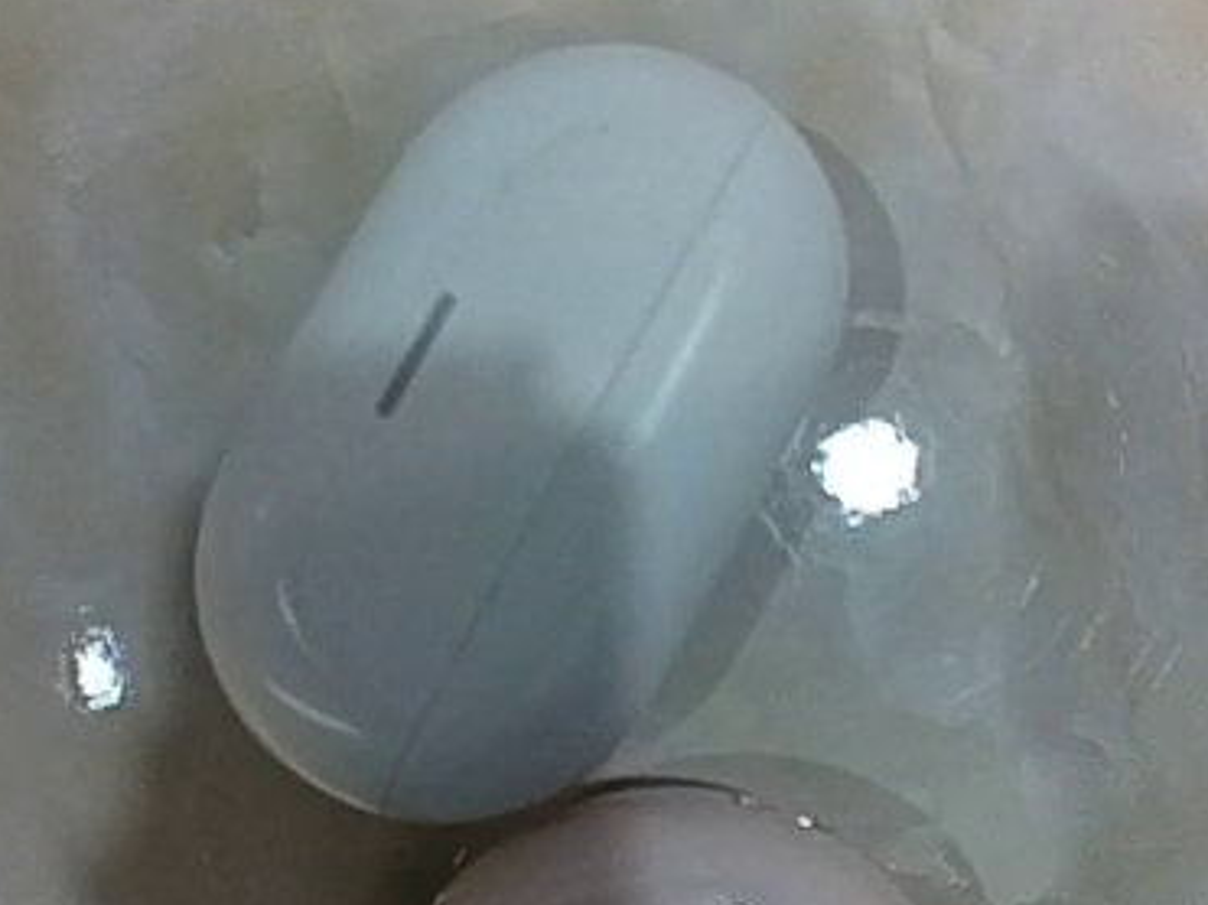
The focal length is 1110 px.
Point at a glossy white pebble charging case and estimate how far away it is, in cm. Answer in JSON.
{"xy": [499, 467], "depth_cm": 7.8}
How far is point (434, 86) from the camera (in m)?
0.10
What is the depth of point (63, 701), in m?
0.10
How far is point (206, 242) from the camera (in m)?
0.10
